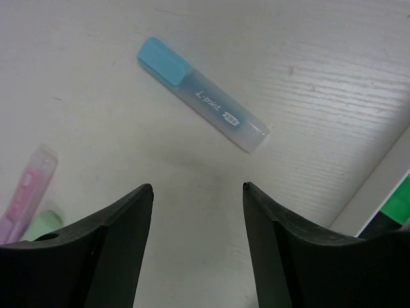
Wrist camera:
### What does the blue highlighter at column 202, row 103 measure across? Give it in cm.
About 2.5 cm.

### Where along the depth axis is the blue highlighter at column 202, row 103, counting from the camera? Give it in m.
Around 0.192 m.

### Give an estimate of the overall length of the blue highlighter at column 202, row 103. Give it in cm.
Probably 11.7 cm.

